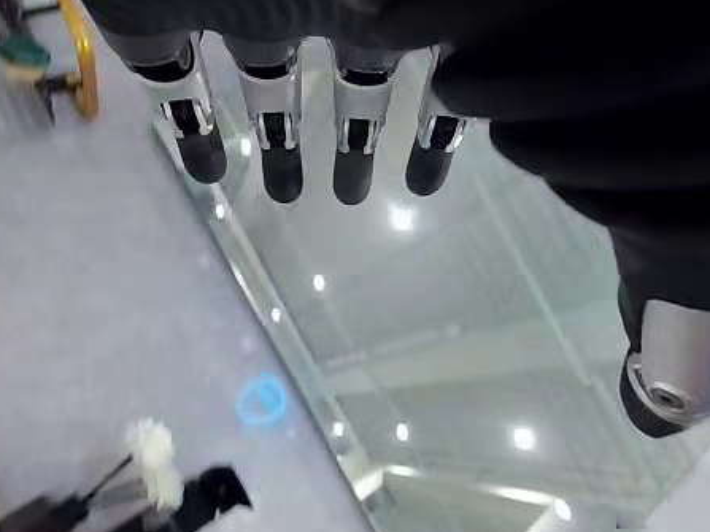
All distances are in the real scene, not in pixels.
What's the as-the-crow-flies distance from the point at (x=262, y=2) to the point at (x=212, y=138)? Use a full sentence. Measured point to point, the point at (x=262, y=2) and the point at (x=212, y=138) are 84 millimetres apart.
Distance of the point at (x=486, y=78) from the lens? Use a full sentence. In camera coordinates, the point at (x=486, y=78) has a depth of 67 millimetres.
Estimate the camera's range to the point at (x=455, y=111). Use a full sentence. The point at (x=455, y=111) is at a depth of 80 millimetres.
Find the difference in distance from the camera, the point at (x=212, y=138) versus the point at (x=659, y=289). Use a full sentence. How much farther the point at (x=212, y=138) is than the point at (x=659, y=289) from the camera: 69 millimetres.
